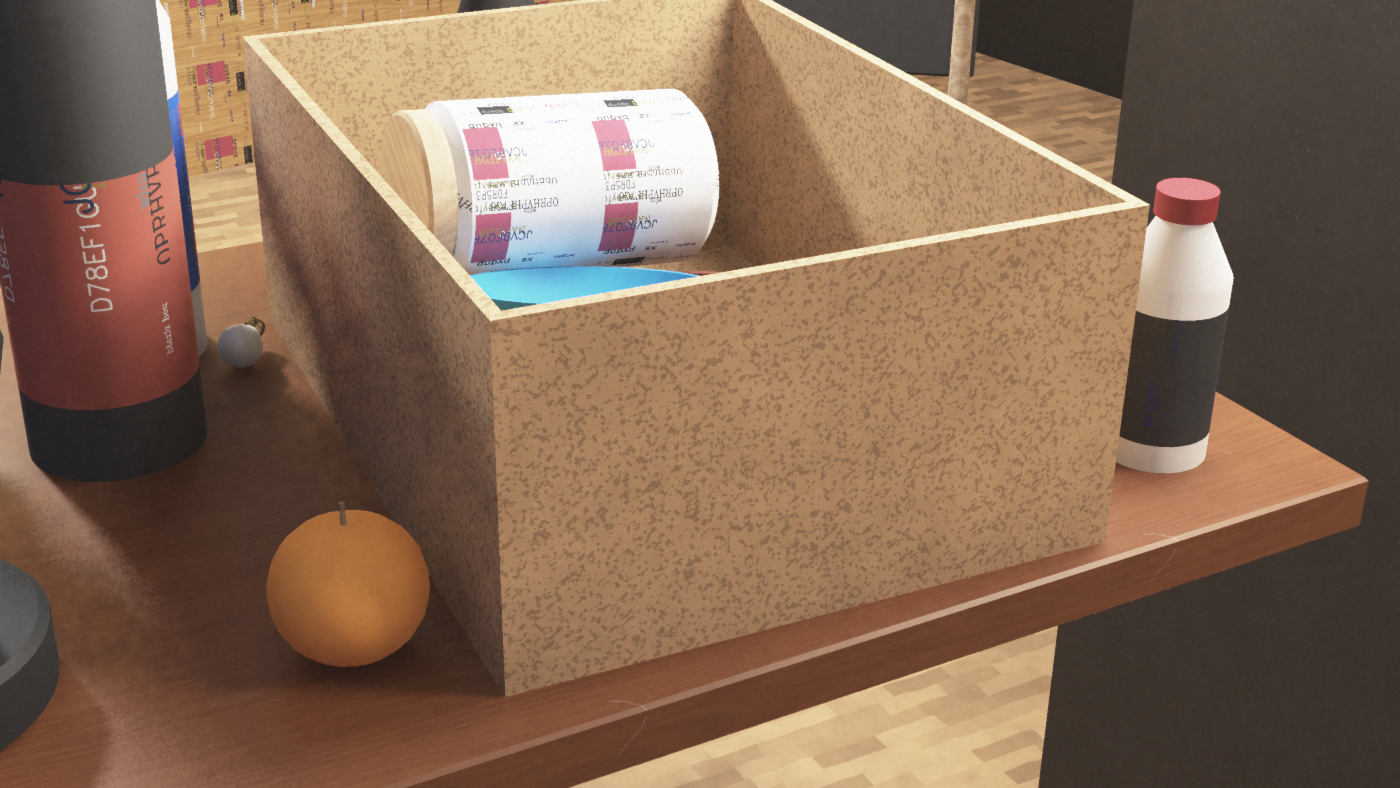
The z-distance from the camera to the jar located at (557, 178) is ninety centimetres.
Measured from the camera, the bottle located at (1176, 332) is ninety-one centimetres away.
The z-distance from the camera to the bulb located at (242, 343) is one hundred two centimetres.
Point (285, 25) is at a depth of three hundred eighty-three centimetres.
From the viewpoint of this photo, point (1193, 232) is ninety centimetres away.
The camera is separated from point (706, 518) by seventy-seven centimetres.
